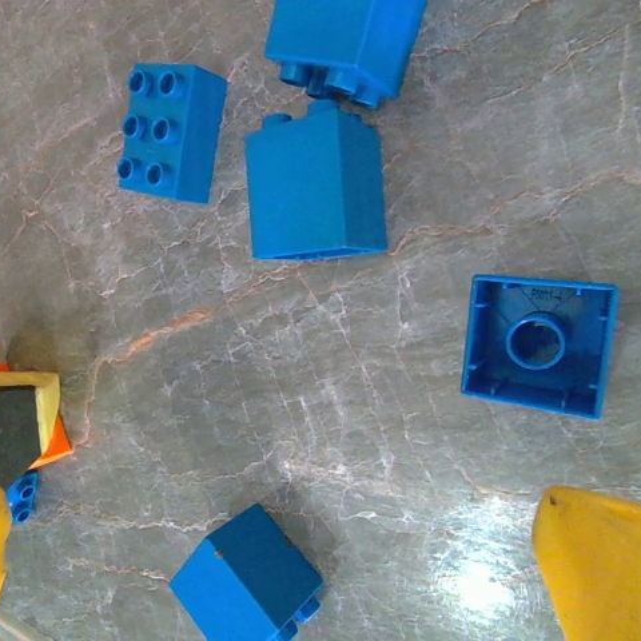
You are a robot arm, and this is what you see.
For the shortest reach from an image edge to the blue lego seen at (540, 334), should the arm enter from the right or left edge?
1: left
2: right
2
Calling sorted(objects, key=lambda o: o.y) on pixel coordinates with y pointing down, which is first, the blue lego seen at (540, 334) or the studded blue brick seen at (172, 123)?
1: the studded blue brick
2: the blue lego
1
Moving the blue lego seen at (540, 334) only sideways to close the gap with the studded blue brick seen at (172, 123), does it go left or right?
1: right
2: left
2
Suppose the photo is turned upside down. Does the studded blue brick seen at (172, 123) end up nearer the top than the blue lego seen at (540, 334)?
1: yes
2: no
2
If this photo were printed on thin paper and viewed from the printed side, on which side would the studded blue brick seen at (172, 123) be: right or left?
1: right
2: left
2
